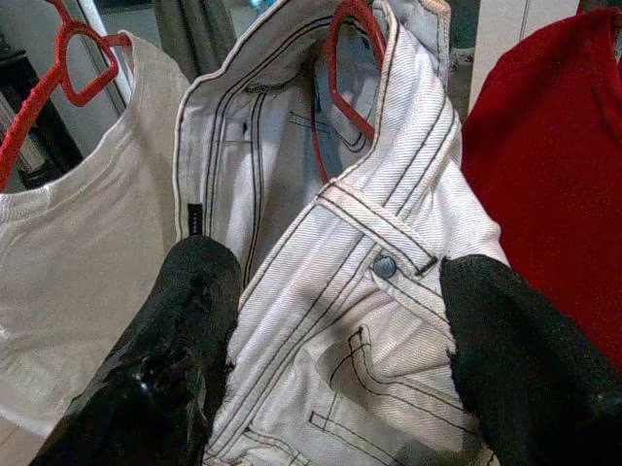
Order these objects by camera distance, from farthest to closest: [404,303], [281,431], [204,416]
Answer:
1. [281,431]
2. [404,303]
3. [204,416]

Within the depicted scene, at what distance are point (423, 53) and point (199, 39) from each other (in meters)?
1.07

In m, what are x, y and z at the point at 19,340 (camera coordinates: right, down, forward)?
(-0.150, 0.058, 0.203)

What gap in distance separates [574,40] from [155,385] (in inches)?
11.24

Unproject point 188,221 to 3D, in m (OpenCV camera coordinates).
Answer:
(-0.094, -0.005, 0.300)

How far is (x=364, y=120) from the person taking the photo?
215 mm

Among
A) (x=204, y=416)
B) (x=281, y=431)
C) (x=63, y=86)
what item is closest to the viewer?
(x=204, y=416)

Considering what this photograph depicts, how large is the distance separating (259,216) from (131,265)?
0.354 ft

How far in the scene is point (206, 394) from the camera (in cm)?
6.9

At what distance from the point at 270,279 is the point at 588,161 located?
19.8 centimetres

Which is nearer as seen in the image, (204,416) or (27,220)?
(204,416)

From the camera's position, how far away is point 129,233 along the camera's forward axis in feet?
0.90

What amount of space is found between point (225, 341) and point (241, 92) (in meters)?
0.24

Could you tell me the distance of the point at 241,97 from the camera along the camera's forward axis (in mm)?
290

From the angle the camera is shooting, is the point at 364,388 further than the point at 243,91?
No

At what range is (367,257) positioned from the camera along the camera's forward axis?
0.449 ft

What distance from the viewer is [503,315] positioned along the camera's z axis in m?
0.08

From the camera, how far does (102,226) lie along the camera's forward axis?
10.05 inches

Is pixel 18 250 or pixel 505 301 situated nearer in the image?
pixel 505 301

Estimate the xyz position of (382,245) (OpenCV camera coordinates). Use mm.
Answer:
(24, 6, 134)

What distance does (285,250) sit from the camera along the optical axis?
0.489 feet

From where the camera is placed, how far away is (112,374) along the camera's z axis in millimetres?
59

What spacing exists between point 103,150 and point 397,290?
0.22 m
